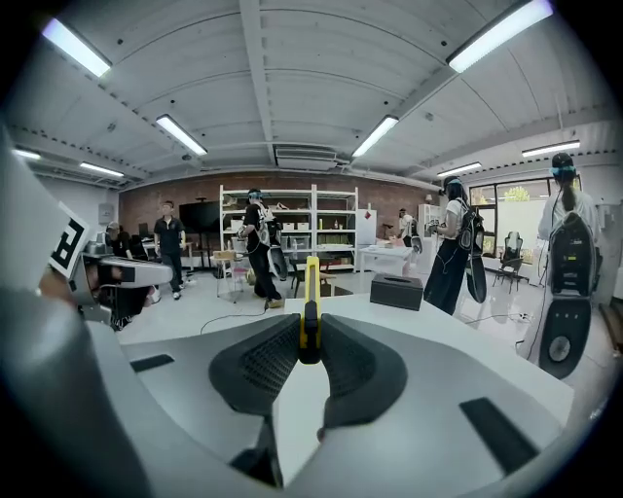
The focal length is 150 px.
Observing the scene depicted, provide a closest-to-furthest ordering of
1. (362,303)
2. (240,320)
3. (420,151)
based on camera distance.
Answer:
(362,303) → (240,320) → (420,151)

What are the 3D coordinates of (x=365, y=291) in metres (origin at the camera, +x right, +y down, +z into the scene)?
(0.854, 0.772, 2.363)

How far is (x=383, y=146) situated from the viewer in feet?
8.766

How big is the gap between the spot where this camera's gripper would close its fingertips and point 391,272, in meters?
1.773

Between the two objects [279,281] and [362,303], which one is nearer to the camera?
[362,303]

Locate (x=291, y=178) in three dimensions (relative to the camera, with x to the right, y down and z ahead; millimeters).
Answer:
(-595, -1709, 3519)

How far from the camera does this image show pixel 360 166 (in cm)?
379.2

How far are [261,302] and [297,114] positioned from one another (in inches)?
115.41

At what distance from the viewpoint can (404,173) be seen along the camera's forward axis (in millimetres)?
3778

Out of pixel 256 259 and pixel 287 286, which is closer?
pixel 256 259

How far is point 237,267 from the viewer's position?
272.8 centimetres

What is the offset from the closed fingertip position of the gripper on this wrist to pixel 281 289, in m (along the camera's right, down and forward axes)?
(-0.568, 0.704, 2.354)

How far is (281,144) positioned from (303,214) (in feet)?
5.382

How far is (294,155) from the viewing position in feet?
9.202

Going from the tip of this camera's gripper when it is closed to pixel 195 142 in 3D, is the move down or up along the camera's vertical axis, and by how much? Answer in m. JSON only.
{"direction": "up", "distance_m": 1.776}

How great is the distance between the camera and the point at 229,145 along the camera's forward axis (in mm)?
2161

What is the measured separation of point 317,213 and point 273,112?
2221 millimetres

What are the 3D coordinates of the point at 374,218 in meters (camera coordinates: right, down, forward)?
(1.401, -0.650, 3.316)

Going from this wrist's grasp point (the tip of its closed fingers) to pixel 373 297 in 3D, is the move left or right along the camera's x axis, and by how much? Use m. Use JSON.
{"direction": "right", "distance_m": 0.244}

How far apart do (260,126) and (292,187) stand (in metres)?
1.628

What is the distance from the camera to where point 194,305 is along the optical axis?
1.690 m

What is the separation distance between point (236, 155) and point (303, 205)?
2.061 metres

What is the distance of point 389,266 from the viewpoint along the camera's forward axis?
181.0cm

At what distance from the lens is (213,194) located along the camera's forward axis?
322.9 centimetres

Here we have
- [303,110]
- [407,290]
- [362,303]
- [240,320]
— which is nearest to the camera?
[407,290]

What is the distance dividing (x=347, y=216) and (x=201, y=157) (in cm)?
392.0

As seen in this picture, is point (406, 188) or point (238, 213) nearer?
point (238, 213)
